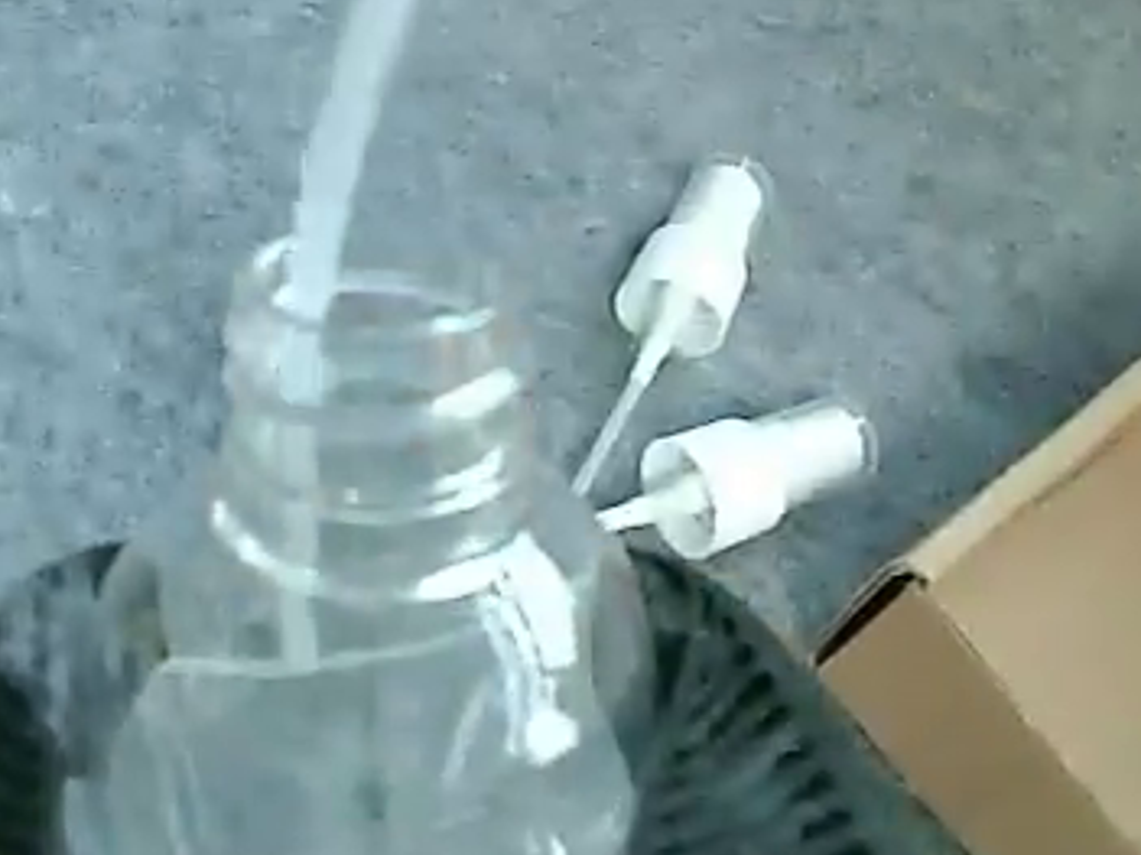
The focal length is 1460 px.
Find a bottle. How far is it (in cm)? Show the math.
Pixel: (352, 827)
Opposite edges: (148, 658), (629, 740)
Size in the image = √((629 − 148)² + (740 − 658)²) = 488 px
Physical size ≈ 3.5 cm
Depth = focal length × physical size / size in the image = 1460 × 3.5 / 488 = 10.5 cm
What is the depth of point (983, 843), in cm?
24.3
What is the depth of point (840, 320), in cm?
31.3
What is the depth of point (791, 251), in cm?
32.1
